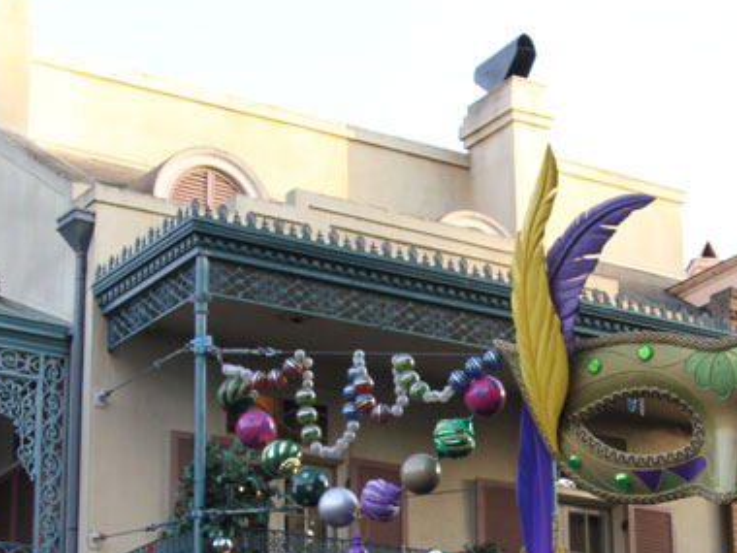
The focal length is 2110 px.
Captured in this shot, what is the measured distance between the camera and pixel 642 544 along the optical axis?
1878cm

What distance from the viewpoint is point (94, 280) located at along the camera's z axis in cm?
1704

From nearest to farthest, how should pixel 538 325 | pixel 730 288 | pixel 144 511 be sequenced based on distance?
pixel 538 325, pixel 144 511, pixel 730 288

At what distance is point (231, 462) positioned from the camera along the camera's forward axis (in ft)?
52.0

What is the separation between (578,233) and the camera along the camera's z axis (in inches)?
543

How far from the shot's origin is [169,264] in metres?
16.1

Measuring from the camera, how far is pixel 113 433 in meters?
16.7

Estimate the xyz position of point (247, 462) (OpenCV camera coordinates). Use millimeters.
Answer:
(-906, 1396, 15866)

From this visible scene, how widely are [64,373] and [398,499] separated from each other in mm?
3241

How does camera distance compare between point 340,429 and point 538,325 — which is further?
point 340,429

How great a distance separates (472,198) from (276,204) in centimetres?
517

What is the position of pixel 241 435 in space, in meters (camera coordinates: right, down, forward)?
(-0.89, 1.12, 14.90)

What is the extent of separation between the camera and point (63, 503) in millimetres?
16426

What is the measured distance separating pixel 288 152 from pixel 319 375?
13.9 feet

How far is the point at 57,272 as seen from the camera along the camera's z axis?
17.6 meters

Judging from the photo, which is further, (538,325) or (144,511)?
(144,511)

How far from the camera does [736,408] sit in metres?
13.0

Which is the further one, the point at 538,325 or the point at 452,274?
the point at 452,274

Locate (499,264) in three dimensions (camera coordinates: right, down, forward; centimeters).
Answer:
(115, -10, 1848)

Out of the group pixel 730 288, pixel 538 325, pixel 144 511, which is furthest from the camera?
pixel 730 288

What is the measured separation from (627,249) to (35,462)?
28.1 ft

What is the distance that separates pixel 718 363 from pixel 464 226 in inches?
296

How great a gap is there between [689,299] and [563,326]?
9353 millimetres
